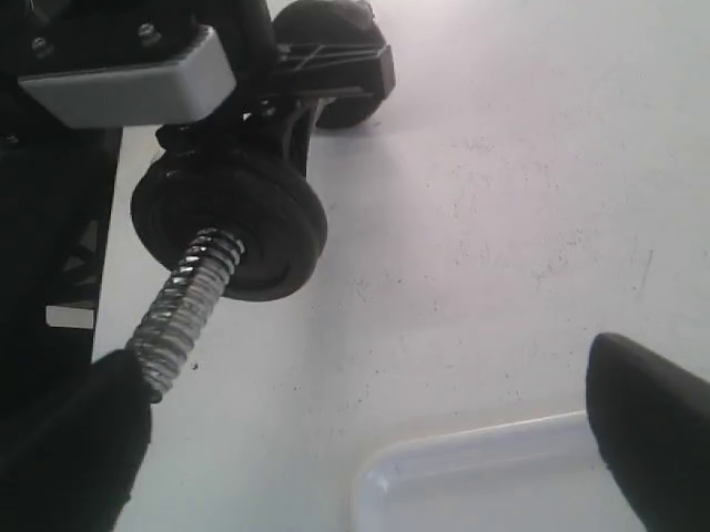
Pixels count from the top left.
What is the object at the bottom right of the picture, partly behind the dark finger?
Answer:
It is a white, shallow tray-like object with a raised rim and a rounded corner.
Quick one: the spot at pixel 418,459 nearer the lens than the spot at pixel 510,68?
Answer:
Yes.
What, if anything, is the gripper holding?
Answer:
The gripper doesn't appear to be holding anything between its fingers.
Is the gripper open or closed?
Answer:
The gripper is open, with its two dark fingers set well apart.
